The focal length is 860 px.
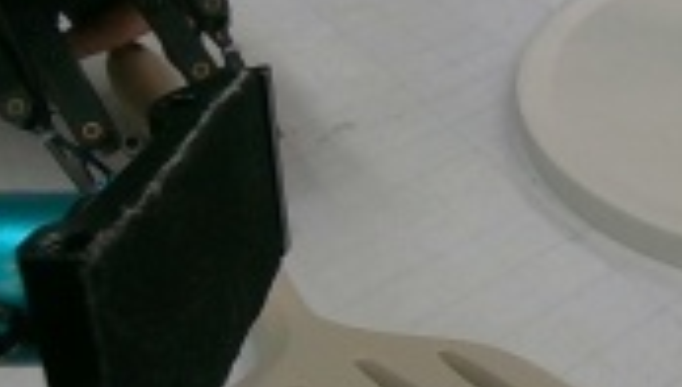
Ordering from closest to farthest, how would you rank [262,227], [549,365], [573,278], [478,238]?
[262,227] < [549,365] < [573,278] < [478,238]

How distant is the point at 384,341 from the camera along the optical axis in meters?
0.218

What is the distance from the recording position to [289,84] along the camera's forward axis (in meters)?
0.366

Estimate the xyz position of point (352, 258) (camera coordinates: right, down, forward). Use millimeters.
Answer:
(5, 19, 272)

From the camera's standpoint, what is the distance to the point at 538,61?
313mm

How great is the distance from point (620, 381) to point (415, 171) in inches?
4.42

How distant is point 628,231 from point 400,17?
188mm

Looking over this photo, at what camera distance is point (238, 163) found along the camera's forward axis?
0.302ft

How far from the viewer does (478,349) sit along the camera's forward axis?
0.675ft

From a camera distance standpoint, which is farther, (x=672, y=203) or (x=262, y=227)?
(x=672, y=203)

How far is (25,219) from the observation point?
81 millimetres

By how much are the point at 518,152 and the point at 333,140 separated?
2.82 inches

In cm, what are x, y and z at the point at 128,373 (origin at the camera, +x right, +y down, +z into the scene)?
(-1.6, 1.4, 7.3)

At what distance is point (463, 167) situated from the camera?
293 mm

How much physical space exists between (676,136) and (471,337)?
9.4 centimetres

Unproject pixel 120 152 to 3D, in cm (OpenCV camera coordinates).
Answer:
(-6.5, -1.4, 27.9)

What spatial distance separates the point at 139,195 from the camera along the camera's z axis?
7.4 centimetres

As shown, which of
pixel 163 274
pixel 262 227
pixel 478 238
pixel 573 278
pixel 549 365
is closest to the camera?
pixel 163 274

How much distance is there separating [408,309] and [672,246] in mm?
76

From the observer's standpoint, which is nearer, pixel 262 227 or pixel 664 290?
pixel 262 227

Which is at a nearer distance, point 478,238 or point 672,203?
point 672,203

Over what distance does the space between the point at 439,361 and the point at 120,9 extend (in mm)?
178

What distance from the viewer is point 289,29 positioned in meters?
0.409
